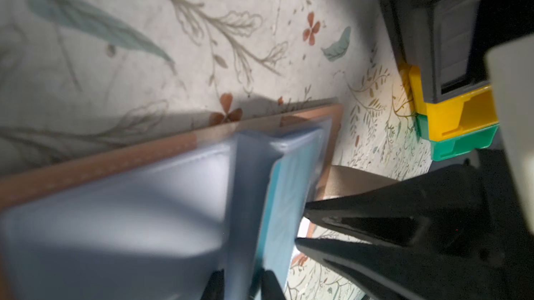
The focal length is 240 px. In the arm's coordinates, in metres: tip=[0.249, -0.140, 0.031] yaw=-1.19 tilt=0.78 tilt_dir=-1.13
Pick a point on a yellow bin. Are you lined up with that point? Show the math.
Yellow bin: at (450, 114)
Where the gripper would land, going straight down: (240, 283)
Error right in the image ≈ 0.249 m
Error up in the image ≈ 0.014 m
Image right, in the arm's axes = (cos(yaw), sin(yaw)) = (cos(-1.19), sin(-1.19)) = (0.372, -0.928)
Image up, in the arm's axes = (-sin(yaw), cos(yaw)) = (0.928, 0.372)
Move = error right × image right + error up × image up = 0.249 × (0.372, -0.928) + 0.014 × (0.928, 0.372) = (0.106, -0.226) m
New position = tip + move = (0.249, -0.140) + (0.106, -0.226) = (0.355, -0.366) m
Length of the move = √(0.106² + (-0.226)²) = 0.250 m
Lined up (within 0.02 m)? 0.250 ≥ 0.02, so no
